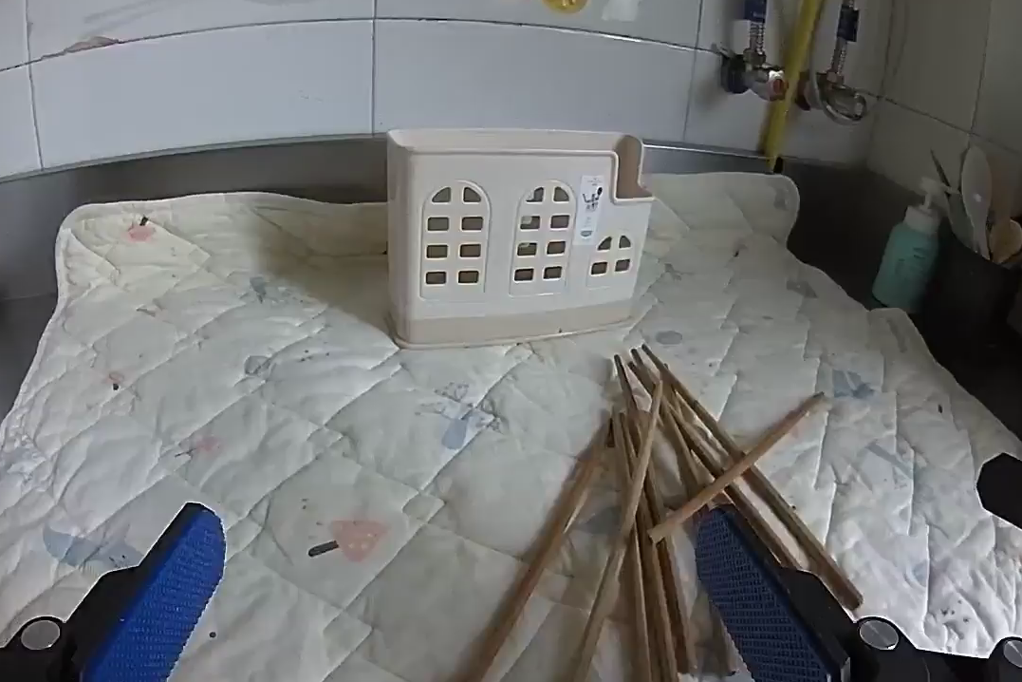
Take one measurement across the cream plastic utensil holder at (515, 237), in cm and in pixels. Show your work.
Real size ≈ 15.3 cm
Edges: (519, 130), (519, 339)
Size in pixels = 339 − 130 = 209 px
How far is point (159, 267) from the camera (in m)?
0.477
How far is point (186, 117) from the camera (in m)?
0.461
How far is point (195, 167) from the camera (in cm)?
46.8
